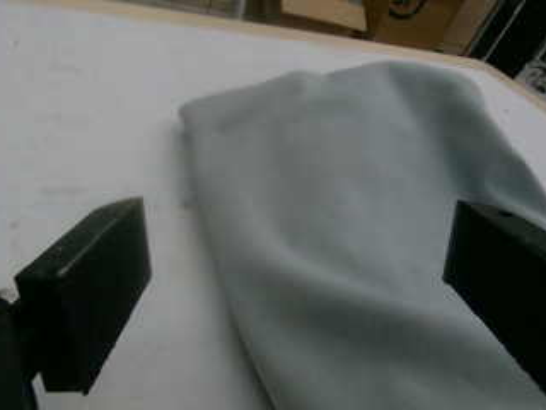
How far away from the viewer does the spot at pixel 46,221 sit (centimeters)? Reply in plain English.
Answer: It's about 13.7 cm away.
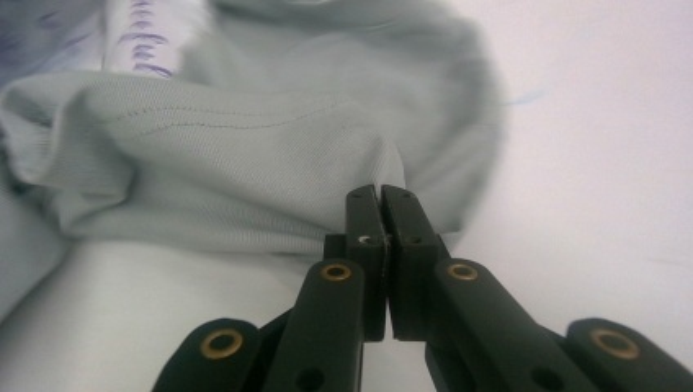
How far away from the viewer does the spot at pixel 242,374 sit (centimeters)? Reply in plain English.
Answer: It's about 5.2 cm away.
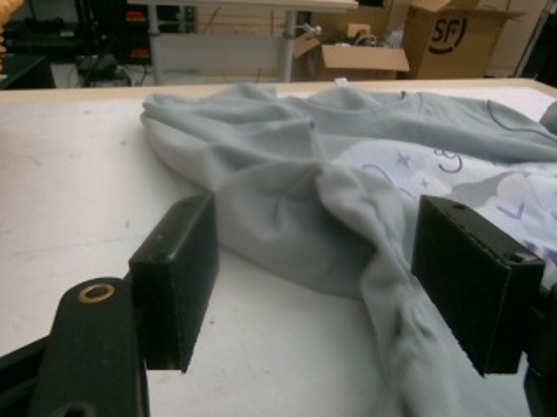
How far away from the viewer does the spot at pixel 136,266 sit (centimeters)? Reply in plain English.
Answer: It's about 6.9 cm away.
